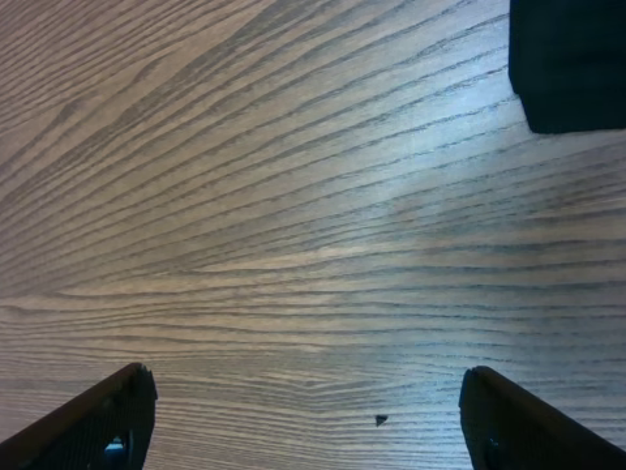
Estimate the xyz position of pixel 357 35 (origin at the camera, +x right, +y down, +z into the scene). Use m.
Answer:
(0.020, -0.087, 0.184)

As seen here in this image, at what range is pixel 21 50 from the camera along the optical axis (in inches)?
10.76

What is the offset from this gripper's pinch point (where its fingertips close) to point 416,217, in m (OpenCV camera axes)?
(0.048, -0.042, 0.096)

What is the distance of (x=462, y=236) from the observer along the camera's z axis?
185 millimetres

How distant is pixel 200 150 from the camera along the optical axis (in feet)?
0.76

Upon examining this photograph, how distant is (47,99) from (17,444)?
27.9 cm

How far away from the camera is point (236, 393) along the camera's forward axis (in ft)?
0.86

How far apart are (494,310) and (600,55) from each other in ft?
0.34

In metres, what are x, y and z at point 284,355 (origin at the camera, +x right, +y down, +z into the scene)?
(-0.016, 0.068, 0.239)

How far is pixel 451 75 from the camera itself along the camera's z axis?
172 mm

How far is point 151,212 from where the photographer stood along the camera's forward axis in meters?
0.26

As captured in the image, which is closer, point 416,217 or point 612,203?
point 612,203

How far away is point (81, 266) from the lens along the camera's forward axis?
0.972 feet

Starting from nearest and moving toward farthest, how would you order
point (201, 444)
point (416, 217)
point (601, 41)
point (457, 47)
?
point (601, 41) < point (457, 47) < point (416, 217) < point (201, 444)

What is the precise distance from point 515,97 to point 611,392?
126 mm

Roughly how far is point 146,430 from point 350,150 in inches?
5.66

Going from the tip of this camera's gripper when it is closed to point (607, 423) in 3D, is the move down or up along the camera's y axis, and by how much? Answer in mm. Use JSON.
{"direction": "down", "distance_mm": 44}

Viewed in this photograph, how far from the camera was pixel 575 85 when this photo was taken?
0.503 feet

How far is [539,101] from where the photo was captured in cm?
16.0

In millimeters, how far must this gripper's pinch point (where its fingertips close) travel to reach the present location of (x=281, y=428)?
178

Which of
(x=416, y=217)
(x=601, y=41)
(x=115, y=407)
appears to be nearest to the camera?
(x=115, y=407)

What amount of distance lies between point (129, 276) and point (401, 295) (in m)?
0.18

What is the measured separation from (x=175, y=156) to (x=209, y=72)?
0.05m

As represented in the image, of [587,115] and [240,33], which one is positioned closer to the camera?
[587,115]

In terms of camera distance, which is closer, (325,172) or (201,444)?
(325,172)

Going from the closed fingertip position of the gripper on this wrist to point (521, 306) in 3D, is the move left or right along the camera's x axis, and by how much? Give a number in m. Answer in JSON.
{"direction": "right", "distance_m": 0.090}

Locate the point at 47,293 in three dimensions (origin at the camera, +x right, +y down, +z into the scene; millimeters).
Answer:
(-204, 45, 320)
